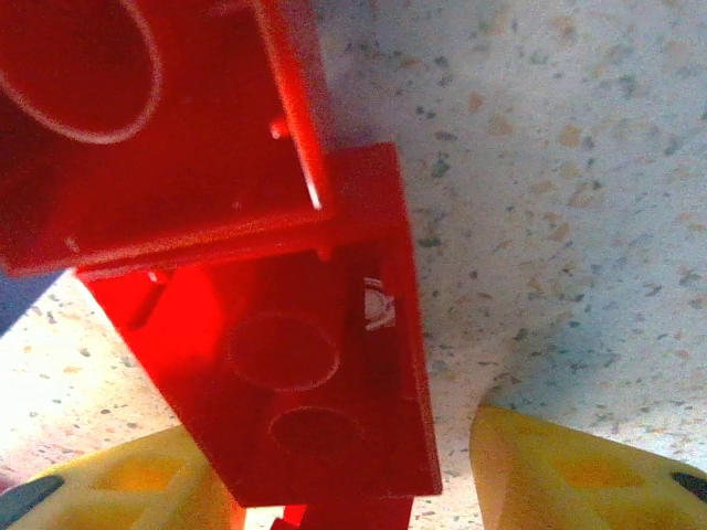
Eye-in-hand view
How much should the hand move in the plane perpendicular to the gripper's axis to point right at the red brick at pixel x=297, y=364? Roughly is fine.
Approximately 1 centimeter to the left and 4 centimeters up.
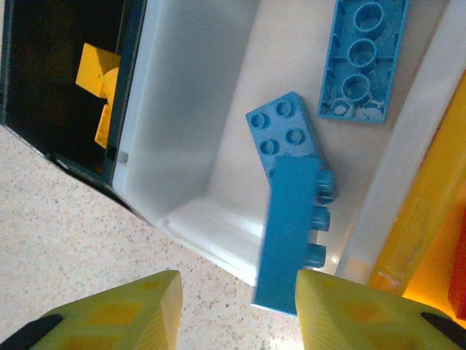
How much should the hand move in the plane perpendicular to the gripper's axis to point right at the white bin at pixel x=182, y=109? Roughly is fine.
Approximately 3 centimeters to the left and 4 centimeters up.
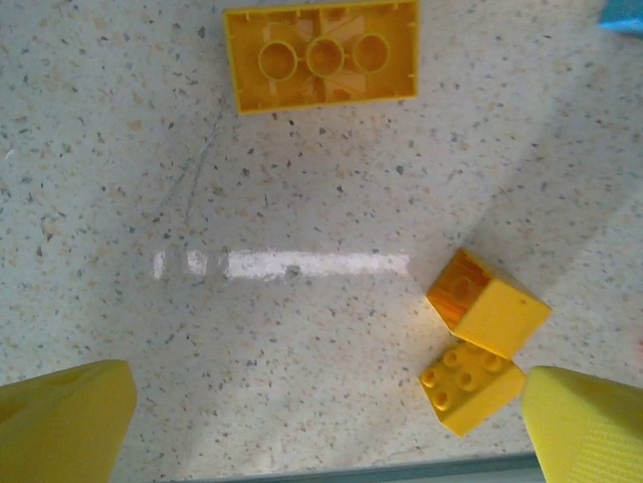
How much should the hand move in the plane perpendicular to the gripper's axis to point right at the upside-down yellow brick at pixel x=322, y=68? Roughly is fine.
Approximately 0 centimeters to the left and 6 centimeters up.
